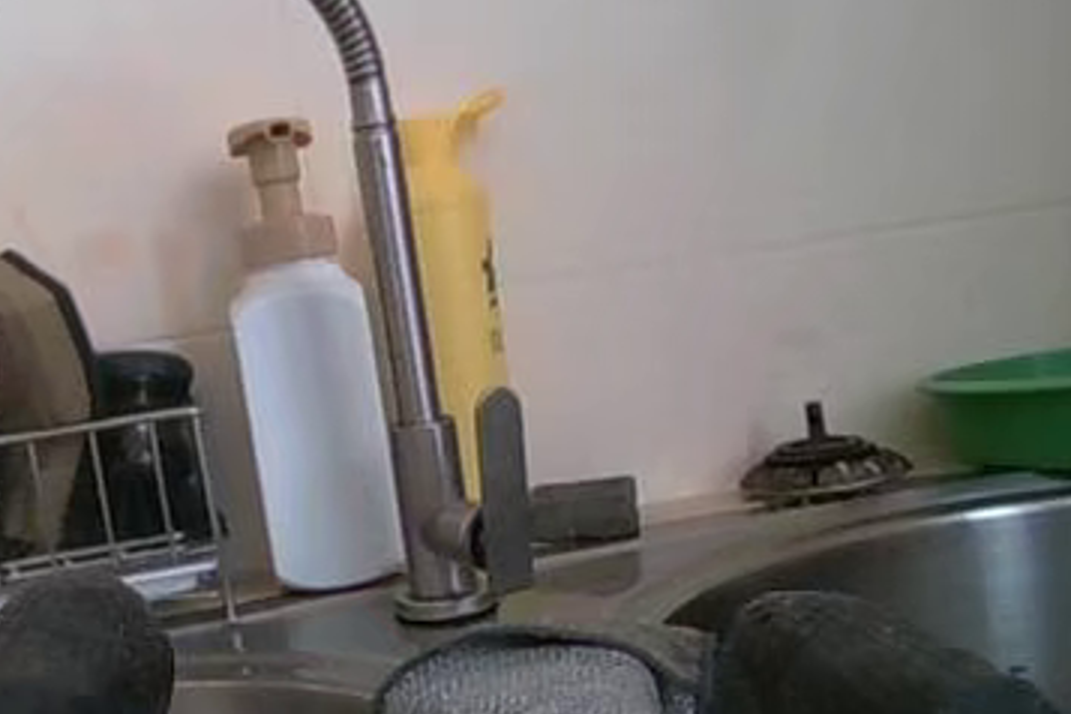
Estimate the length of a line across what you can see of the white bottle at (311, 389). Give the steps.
True size ~ 18.9 cm
Opposite edges: (265, 122), (346, 586)
Size in the image = sqrt((346 - 265)**2 + (586 - 122)**2) = 471 px
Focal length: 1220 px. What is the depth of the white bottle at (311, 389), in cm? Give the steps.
Distance = focal length * true size / size in the image = 1220 * 18.9 / 471 = 49.0 cm
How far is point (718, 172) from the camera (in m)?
0.58
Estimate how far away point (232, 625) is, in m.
0.48
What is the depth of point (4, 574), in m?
0.47
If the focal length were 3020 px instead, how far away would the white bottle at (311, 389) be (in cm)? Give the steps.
Distance = focal length * true size / size in the image = 3020 * 18.9 / 471 = 121.2 cm
